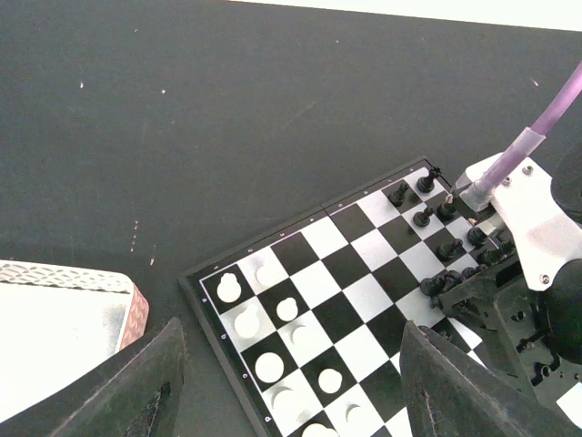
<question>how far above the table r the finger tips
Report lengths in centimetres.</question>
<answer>19.0 cm</answer>
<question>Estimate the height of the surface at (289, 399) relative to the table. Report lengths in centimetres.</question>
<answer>1.9 cm</answer>
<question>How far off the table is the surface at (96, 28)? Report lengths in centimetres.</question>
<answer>0.0 cm</answer>
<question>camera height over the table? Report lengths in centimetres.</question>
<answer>28.8 cm</answer>
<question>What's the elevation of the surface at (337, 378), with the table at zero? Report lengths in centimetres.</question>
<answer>2.0 cm</answer>
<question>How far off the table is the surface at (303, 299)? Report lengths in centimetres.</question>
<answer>1.5 cm</answer>
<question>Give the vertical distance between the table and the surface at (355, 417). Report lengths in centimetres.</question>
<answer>1.8 cm</answer>
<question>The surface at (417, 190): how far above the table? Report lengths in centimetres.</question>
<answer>1.5 cm</answer>
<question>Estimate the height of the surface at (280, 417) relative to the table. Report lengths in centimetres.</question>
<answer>1.5 cm</answer>
